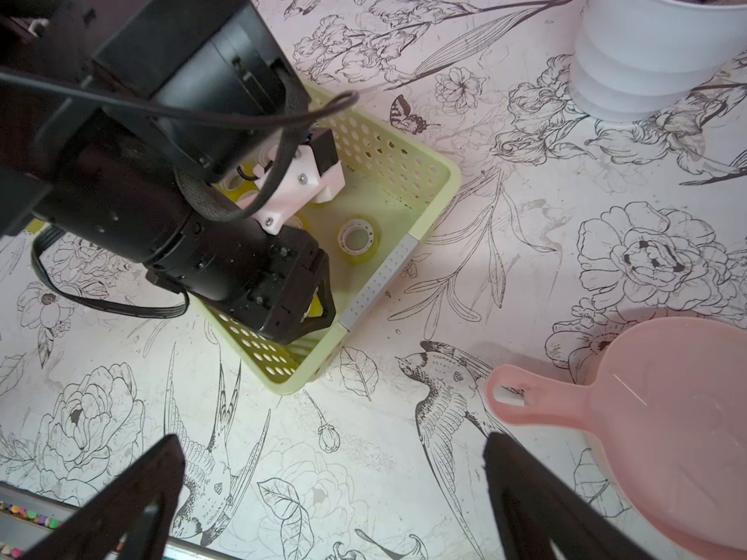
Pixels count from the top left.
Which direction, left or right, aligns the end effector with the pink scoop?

Right

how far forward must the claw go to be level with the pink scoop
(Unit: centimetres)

About 10.4 centimeters

